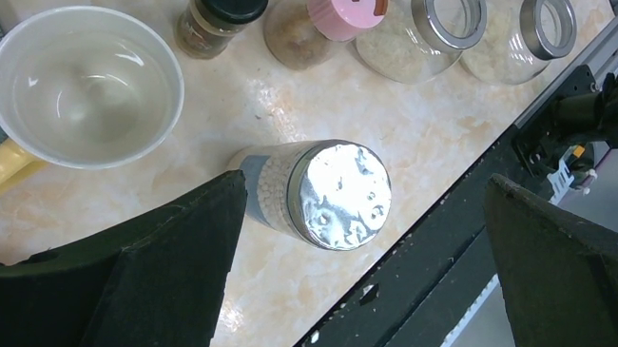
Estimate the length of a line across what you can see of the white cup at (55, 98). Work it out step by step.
True size ~ 7.2 cm
Endpoints: (32, 17), (75, 168)
Apparent size = sqrt((75 - 32)**2 + (168 - 17)**2) = 157 px
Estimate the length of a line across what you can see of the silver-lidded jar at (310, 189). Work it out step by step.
True size ~ 5.3 cm
Endpoints: (309, 142), (313, 245)
Apparent size = sqrt((313 - 309)**2 + (245 - 142)**2) = 103 px
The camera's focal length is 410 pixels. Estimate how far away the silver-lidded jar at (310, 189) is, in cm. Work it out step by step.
Depth = focal length * true size / apparent size = 410 * 5.3 / 103 = 21.1 cm
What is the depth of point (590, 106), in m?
0.488
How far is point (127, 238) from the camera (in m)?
0.087
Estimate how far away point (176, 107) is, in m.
0.217
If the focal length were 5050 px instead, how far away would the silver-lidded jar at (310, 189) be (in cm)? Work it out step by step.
Depth = focal length * true size / apparent size = 5050 * 5.3 / 103 = 259.9 cm
